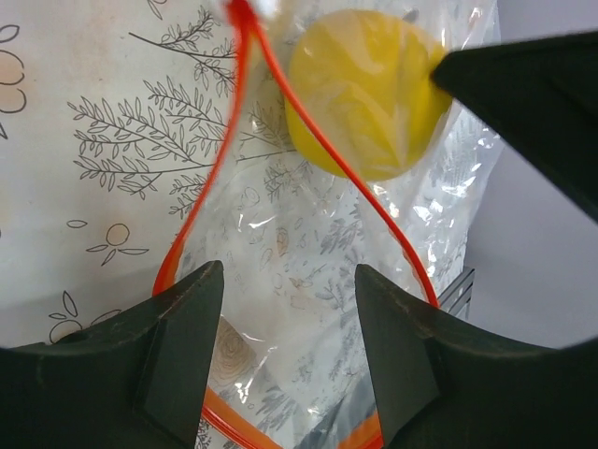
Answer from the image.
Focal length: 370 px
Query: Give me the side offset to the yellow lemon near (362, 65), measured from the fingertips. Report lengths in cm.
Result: About 2.9 cm to the right, I think.
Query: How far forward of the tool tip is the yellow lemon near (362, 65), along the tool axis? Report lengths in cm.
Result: The yellow lemon near (362, 65): 6.0 cm.
